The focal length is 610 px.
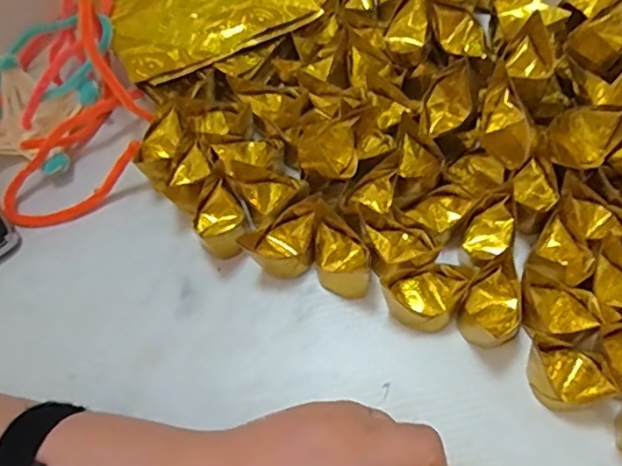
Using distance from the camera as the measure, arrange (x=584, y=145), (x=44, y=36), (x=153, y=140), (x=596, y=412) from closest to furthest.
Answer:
(x=596, y=412)
(x=584, y=145)
(x=153, y=140)
(x=44, y=36)

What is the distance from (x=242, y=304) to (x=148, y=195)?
11.6cm

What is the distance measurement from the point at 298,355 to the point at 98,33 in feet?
0.925

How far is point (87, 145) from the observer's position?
0.475 meters

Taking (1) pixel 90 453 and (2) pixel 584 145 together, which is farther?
(2) pixel 584 145

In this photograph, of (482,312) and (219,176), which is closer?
(482,312)

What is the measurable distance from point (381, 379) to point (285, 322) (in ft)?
0.230

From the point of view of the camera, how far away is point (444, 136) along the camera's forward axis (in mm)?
415

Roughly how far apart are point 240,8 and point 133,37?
3.31 inches

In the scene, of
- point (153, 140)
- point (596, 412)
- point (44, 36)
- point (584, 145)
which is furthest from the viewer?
point (44, 36)

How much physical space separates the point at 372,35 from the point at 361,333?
235 millimetres

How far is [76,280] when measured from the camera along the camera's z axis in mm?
422

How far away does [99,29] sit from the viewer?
46.2 cm

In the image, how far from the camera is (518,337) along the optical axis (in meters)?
0.366

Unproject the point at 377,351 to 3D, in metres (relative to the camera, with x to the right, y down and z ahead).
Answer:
(0.041, 0.073, 0.376)

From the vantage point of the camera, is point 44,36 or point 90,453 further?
point 44,36

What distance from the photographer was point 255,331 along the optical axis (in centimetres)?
38.9

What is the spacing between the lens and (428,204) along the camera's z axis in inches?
15.66

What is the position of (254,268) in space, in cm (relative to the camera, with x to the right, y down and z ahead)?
(-3.7, 2.4, 41.2)

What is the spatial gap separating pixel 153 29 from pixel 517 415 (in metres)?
0.375

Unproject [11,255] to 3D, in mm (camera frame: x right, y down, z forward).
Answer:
(-207, 15, 433)

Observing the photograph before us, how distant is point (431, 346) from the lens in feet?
1.228

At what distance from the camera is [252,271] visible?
0.412 meters
